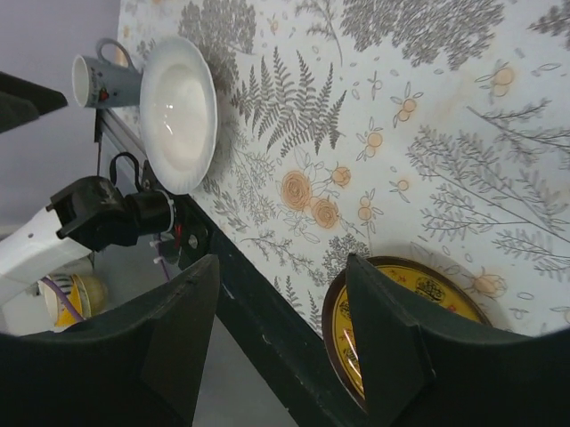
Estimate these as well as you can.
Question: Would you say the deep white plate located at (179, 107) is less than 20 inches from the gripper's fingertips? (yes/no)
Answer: Yes.

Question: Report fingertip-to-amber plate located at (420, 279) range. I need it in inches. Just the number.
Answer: 6.0

